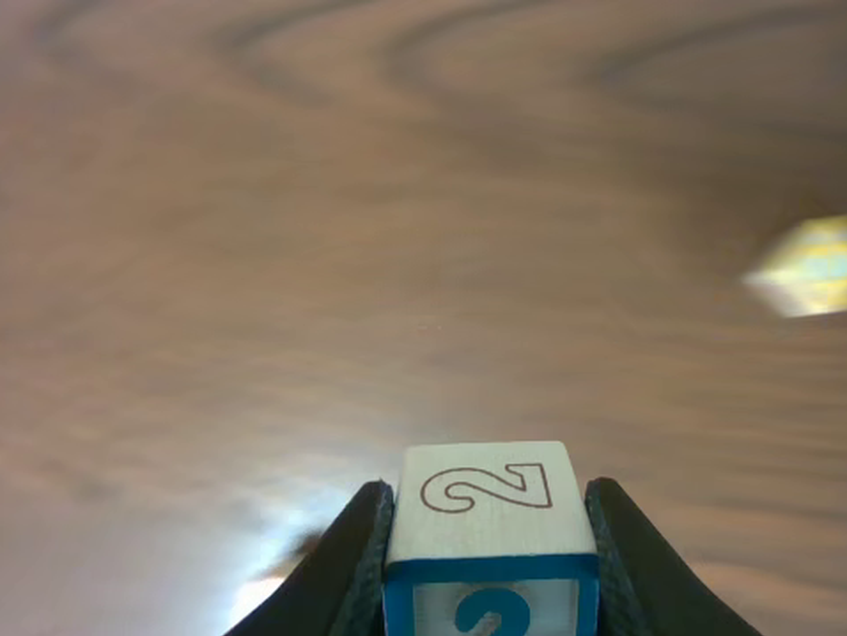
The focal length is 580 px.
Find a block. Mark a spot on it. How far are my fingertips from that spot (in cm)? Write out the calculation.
Where the fingertips would meet: pixel (481, 527), depth ≈ 9.5 cm
Block: pixel (493, 551), depth ≈ 7.8 cm
Ahead = object depth - fingertip depth = 7.8 - 9.5 = -1.7 cm
Right of the fingertips ≈ 0.2 cm
Down from the fingertips ≈ -0.3 cm
Distance = √(ahead² + right² + down²) = √((-1.7)² + 0.2² + (-0.3)²) = 1.7 cm
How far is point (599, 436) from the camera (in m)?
0.27
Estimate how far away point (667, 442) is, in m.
0.26
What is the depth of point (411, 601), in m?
0.08
